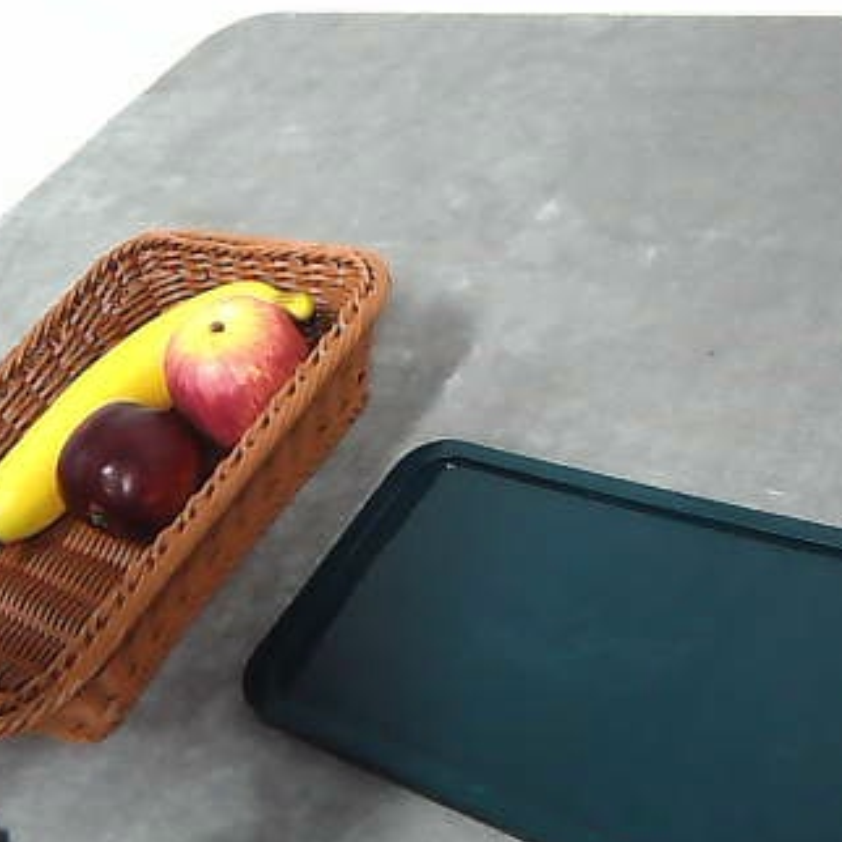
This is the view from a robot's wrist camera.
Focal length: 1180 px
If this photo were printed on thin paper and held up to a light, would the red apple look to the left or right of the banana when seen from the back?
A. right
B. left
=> B.
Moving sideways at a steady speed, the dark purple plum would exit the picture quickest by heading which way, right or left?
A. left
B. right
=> A.
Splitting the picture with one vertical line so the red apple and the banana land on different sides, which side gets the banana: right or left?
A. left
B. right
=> A.
